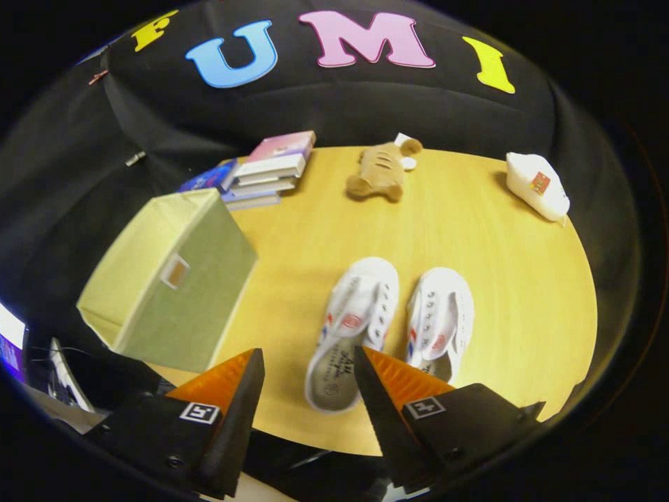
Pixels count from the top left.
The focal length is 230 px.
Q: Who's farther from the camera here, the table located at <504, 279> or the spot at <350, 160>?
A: The spot at <350, 160>
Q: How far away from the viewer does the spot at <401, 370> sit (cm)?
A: 10.6 cm
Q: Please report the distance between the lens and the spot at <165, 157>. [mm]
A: 768 mm
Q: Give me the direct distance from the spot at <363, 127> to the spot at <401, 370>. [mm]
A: 759 mm
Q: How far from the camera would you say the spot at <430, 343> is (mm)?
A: 212 mm
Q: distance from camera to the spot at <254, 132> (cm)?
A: 70.8 cm
